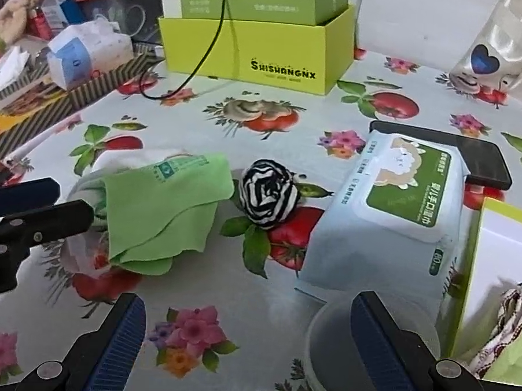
### Pushing it toward the image centre, which direction does the wipes pack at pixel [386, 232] go: left or right?
[A] left [B] right
[A] left

### If the wipes pack's image x-coordinate (increasing rightward) were mistakenly reported using the phone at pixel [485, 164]'s, would the value be too small or too large?
[A] too small [B] too large
[B] too large

### Where would you grab the phone, its right or left side, to pull it out toward the nearest side edge of the image?
[A] right [B] left
[A] right

### Turn the image upside down: which of the wipes pack or the phone would now appear lower?
[A] the phone [B] the wipes pack
[A] the phone

### If the phone were moved to exactly where the wipes pack is, would it look smaller in the photo?
[A] no [B] yes
[A] no

